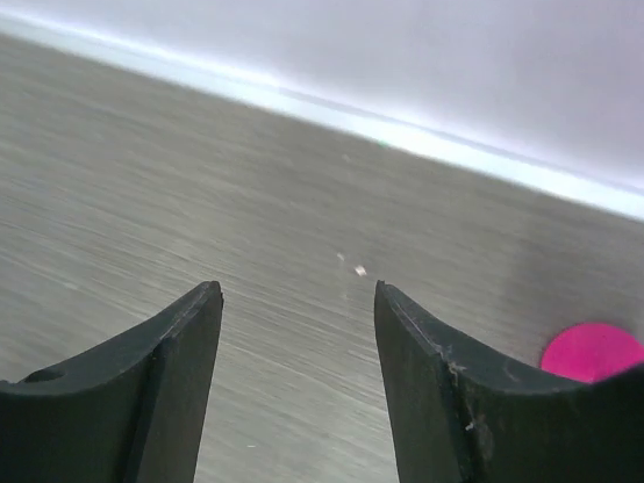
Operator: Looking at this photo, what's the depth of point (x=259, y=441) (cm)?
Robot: ~35.3 centimeters
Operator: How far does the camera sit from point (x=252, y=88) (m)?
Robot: ~0.408 meters
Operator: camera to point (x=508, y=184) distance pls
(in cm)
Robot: ~36.4 centimeters
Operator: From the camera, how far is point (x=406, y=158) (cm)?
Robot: ~38.0 centimeters
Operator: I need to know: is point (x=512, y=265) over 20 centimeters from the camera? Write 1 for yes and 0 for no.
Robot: 1
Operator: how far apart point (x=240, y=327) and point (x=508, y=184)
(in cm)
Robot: ~24.3 centimeters
